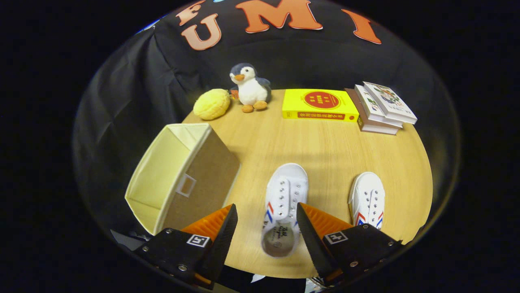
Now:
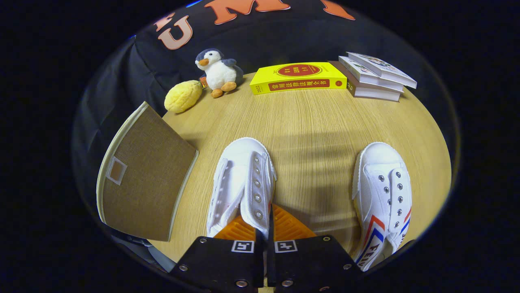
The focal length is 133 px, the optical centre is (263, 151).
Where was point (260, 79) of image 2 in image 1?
[290, 105]
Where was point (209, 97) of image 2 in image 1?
[237, 109]
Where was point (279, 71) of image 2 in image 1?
[305, 99]
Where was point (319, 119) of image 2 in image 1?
[333, 149]
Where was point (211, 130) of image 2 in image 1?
[249, 146]
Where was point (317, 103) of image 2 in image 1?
[333, 134]
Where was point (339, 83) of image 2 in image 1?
[352, 117]
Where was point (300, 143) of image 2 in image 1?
[320, 166]
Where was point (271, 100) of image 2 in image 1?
[299, 126]
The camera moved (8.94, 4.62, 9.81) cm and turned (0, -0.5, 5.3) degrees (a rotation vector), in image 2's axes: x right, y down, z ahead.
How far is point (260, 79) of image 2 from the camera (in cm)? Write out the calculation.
Match in image 1: (290, 105)
Lens distortion: too large to triangulate
Estimated depth ≈ 33.1 cm
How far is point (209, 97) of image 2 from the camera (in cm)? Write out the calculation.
Match in image 1: (237, 109)
Lens distortion: too large to triangulate
Estimated depth ≈ 45.0 cm
